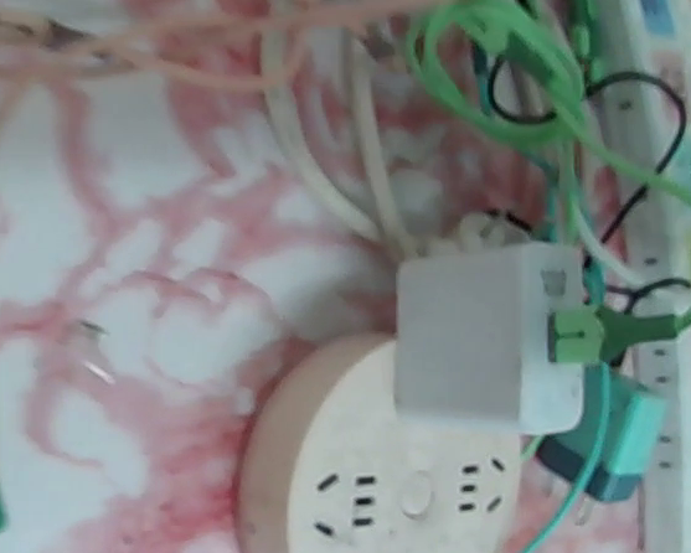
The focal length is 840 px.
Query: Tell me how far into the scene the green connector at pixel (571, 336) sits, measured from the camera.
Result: 21.3 cm
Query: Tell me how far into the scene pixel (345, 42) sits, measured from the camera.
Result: 28.5 cm
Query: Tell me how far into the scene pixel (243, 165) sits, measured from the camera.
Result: 25.6 cm
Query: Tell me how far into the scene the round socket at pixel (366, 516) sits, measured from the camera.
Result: 24.3 cm
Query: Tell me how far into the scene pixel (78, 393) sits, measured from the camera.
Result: 22.0 cm
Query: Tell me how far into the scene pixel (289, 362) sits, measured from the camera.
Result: 26.4 cm
